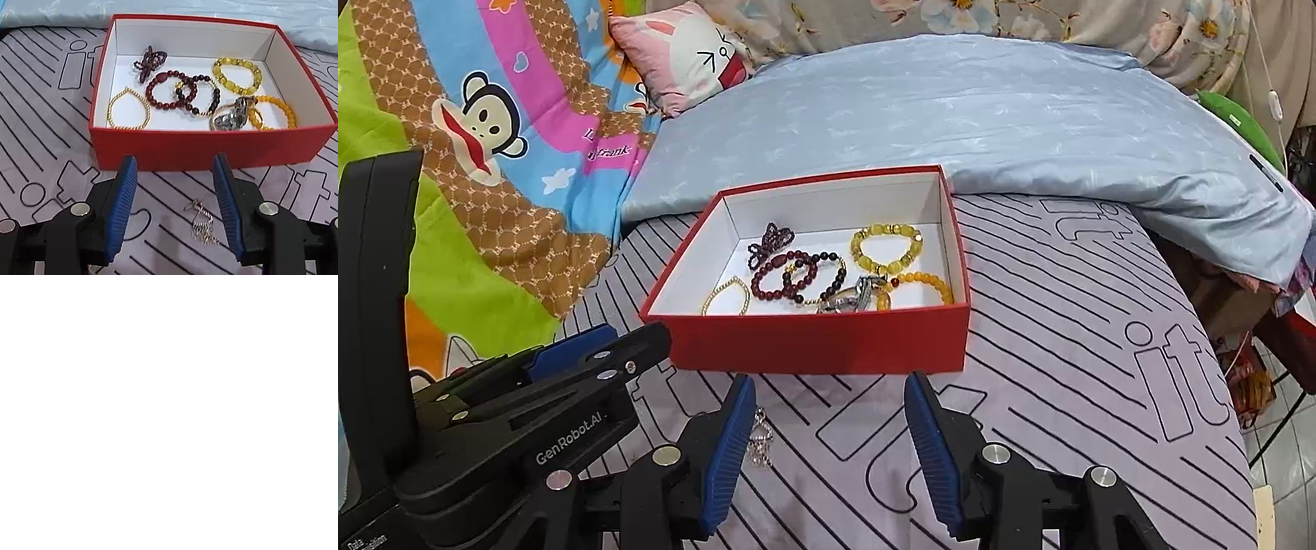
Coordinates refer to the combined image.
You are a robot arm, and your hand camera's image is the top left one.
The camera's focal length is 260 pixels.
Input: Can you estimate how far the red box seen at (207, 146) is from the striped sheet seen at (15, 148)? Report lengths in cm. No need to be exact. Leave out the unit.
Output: 19
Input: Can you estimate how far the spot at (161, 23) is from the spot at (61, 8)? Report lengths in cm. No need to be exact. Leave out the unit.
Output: 18
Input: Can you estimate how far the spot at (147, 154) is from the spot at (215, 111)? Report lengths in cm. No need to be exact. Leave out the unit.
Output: 11
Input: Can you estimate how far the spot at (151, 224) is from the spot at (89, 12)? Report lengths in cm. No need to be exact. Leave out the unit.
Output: 31
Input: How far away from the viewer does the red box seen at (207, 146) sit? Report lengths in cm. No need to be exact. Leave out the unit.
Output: 21
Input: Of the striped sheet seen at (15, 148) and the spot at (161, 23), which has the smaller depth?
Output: striped sheet seen at (15, 148)
